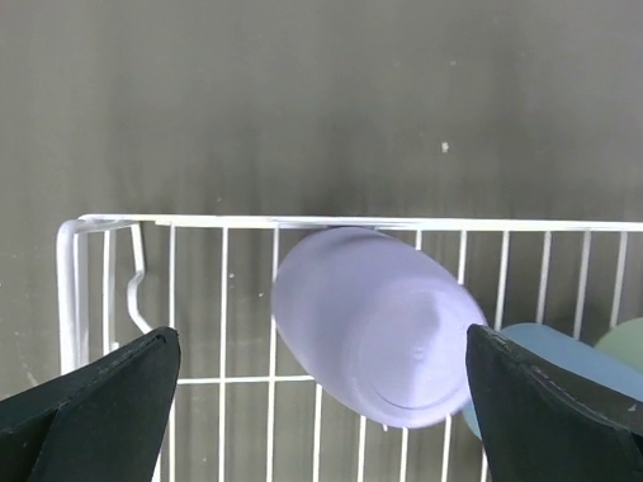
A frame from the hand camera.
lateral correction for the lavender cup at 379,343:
Right.
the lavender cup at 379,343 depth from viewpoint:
155 millimetres.
